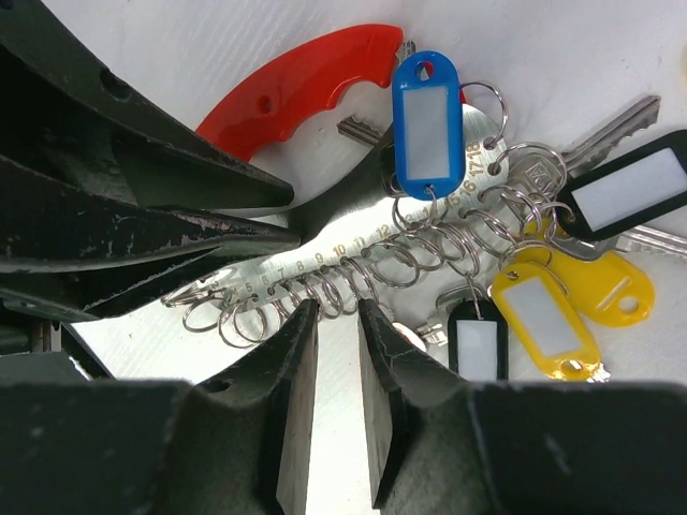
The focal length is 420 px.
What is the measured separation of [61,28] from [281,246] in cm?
9.0

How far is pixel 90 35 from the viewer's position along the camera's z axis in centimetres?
20.3

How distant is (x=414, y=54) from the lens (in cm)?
13.6

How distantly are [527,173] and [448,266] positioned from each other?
4.3 centimetres

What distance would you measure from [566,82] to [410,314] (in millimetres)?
98

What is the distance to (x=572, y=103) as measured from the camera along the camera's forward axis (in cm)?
13.5

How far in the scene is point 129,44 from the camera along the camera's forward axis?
196 mm

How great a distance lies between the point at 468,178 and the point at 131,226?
0.359 ft

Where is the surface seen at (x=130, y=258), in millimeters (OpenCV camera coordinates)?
(-53, 0, 105)

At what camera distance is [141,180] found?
0.452 feet

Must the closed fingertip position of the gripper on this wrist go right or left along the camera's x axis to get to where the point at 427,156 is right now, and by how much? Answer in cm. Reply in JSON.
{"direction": "right", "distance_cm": 3.0}

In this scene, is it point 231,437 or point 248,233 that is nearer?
point 231,437

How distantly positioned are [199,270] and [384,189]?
77 millimetres

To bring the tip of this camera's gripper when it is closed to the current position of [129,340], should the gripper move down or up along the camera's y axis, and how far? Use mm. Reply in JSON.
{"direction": "down", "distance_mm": 29}

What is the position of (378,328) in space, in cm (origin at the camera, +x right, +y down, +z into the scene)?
(0.9, 1.8, 11.0)

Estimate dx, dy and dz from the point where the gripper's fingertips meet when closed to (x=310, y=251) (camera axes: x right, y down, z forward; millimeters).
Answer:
(-12, -20, 26)

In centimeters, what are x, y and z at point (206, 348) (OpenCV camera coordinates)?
(-6.9, 4.5, 21.2)

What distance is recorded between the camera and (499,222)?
0.487ft

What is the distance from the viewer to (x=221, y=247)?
0.458 feet

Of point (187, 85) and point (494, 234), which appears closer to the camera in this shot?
point (494, 234)

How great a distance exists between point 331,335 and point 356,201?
0.197ft

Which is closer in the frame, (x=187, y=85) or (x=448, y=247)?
(x=448, y=247)

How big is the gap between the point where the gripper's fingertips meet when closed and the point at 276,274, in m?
0.044

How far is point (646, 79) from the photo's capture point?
0.415 ft

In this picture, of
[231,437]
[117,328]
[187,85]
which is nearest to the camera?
[231,437]

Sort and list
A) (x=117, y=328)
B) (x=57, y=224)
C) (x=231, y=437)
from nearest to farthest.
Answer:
(x=231, y=437) < (x=57, y=224) < (x=117, y=328)

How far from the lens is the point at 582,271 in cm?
14.0
